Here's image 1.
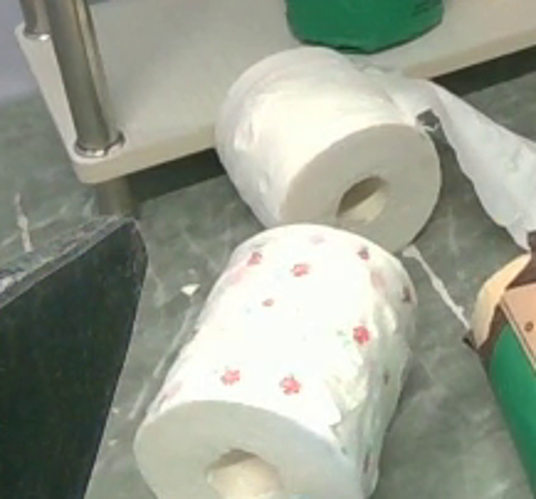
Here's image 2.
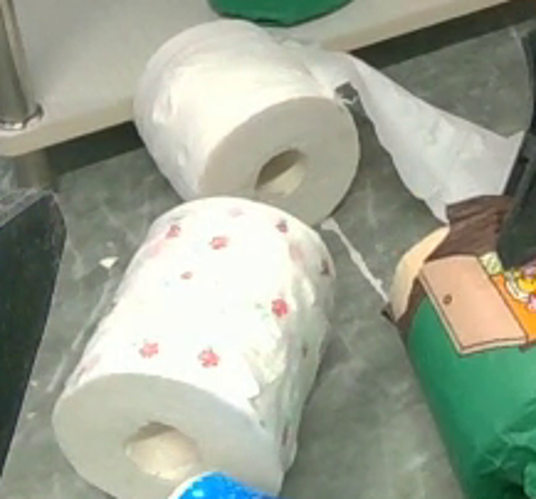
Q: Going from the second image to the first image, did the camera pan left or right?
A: left
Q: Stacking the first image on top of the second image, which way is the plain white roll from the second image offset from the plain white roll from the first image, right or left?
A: left
